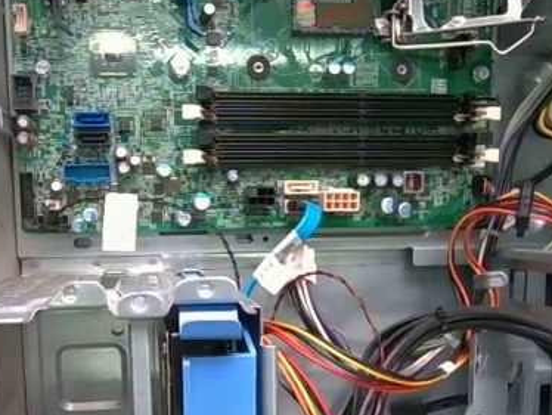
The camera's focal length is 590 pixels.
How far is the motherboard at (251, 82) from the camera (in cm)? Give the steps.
True size ≈ 24.4 cm
Edge pixels: (12, 82), (489, 82)
Size in pixels = 489 - 12 = 477 px
Distance = focal length · true size / size in pixels = 590 · 24.4 / 477 = 30.2 cm
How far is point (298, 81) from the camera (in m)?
0.297
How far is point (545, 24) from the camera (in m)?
0.279
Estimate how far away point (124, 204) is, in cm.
23.7
